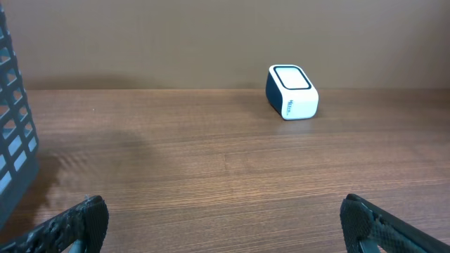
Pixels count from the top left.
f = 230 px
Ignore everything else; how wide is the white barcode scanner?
0.114 meters
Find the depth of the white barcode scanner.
0.479 meters
